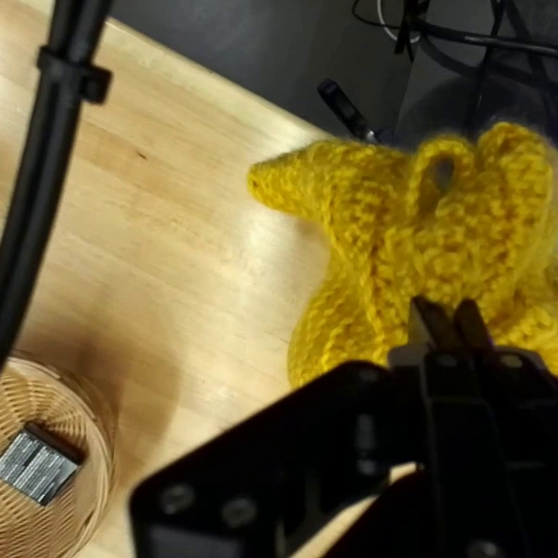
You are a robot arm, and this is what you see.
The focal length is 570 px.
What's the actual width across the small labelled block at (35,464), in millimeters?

46mm

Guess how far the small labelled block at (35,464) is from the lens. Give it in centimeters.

38.3cm

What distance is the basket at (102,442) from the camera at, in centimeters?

34.4cm

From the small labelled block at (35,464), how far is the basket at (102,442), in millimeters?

78mm

